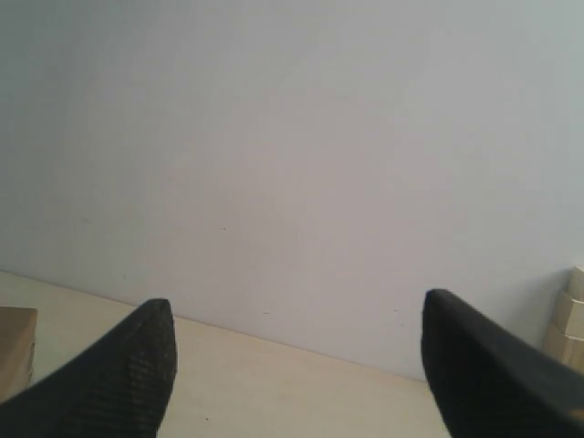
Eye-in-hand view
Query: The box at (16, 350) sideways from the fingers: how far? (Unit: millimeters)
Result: 237 mm left
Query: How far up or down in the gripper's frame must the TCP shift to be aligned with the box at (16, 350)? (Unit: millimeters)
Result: 186 mm down
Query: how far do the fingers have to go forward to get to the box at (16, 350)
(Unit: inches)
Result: Approx. 8.9 in
